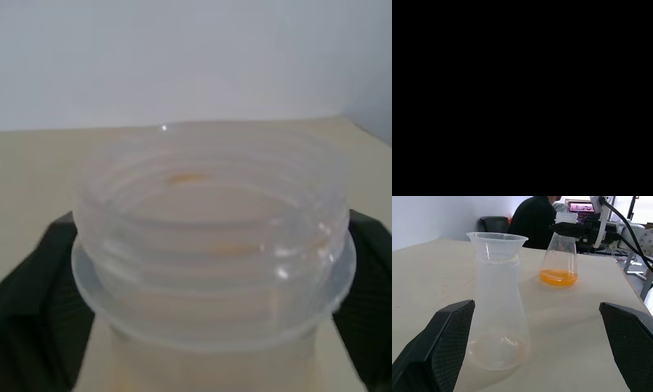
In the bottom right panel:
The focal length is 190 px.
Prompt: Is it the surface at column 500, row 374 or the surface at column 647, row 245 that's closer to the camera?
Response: Looks like the surface at column 500, row 374.

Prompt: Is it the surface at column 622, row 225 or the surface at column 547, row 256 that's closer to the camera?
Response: Looks like the surface at column 622, row 225.

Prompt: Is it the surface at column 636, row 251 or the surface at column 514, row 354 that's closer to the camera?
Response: Looks like the surface at column 514, row 354.

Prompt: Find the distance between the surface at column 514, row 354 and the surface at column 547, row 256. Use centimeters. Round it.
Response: Best guess: 27 centimetres.

